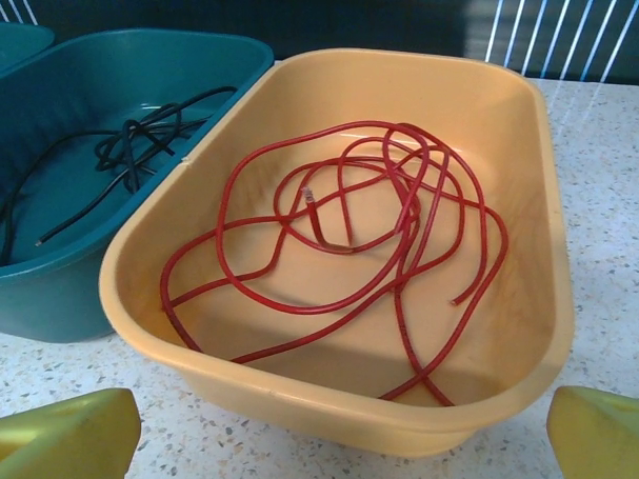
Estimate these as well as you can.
The distance separating the yellow bin seen at (314, 395) from the fingertips is 2.0 centimetres.
